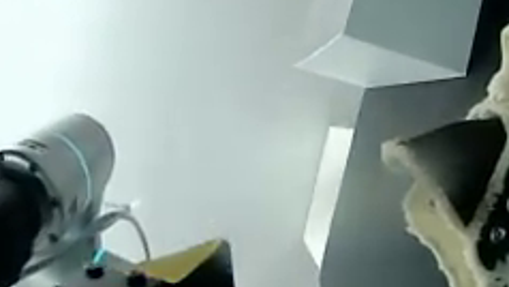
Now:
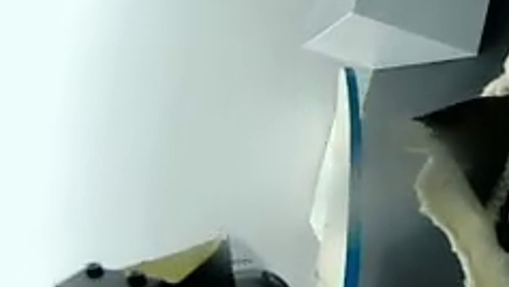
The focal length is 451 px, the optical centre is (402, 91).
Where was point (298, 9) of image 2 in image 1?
[291, 26]
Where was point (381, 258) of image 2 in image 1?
[372, 274]
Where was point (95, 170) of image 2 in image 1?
hidden
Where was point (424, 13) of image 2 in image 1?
[413, 34]
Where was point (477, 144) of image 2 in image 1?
[460, 167]
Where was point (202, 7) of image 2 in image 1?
[195, 23]
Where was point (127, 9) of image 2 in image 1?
[121, 25]
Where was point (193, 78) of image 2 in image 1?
[187, 94]
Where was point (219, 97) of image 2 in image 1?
[212, 113]
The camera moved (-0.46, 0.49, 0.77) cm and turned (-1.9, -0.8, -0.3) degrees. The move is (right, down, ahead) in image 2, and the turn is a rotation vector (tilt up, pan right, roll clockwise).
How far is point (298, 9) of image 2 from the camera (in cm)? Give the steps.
Same point in image 1: (291, 26)
Lens distortion: small
Without the rotation = (291, 26) rotated by (1.9, 0.8, 0.3) degrees = (297, 10)
Shift in x = 297 - 298 = -1 px, too small to triangulate
Depth ≈ 153.5 cm
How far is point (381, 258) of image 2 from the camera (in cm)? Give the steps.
Same point in image 1: (372, 274)
Lens distortion: too large to triangulate
Depth ≈ 56.3 cm
